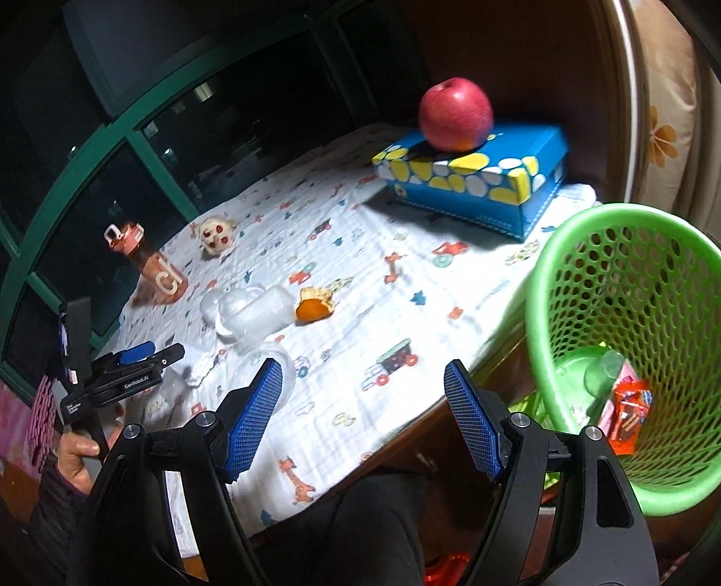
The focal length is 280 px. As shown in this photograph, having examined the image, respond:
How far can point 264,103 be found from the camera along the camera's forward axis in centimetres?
62.2

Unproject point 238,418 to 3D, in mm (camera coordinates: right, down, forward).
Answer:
(-39, 40, 75)

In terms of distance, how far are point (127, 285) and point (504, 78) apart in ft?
3.501

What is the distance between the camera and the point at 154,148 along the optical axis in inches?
20.57

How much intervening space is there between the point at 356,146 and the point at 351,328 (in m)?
0.582

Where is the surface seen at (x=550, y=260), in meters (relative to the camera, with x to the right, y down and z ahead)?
(0.142, -0.023, 0.174)

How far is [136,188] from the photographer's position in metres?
0.548

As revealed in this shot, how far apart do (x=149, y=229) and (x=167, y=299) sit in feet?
0.921

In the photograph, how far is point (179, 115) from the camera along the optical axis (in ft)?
1.685

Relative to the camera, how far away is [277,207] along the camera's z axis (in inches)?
23.91

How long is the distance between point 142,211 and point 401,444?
2.776 ft

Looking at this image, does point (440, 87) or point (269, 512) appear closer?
point (269, 512)

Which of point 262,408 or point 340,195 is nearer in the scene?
point 262,408

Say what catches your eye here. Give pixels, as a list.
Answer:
- red wrapper (628, 412)
- green mesh bin (631, 342)

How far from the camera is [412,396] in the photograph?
0.208 m

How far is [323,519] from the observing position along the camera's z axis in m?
0.263

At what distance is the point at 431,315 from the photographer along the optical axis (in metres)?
0.251
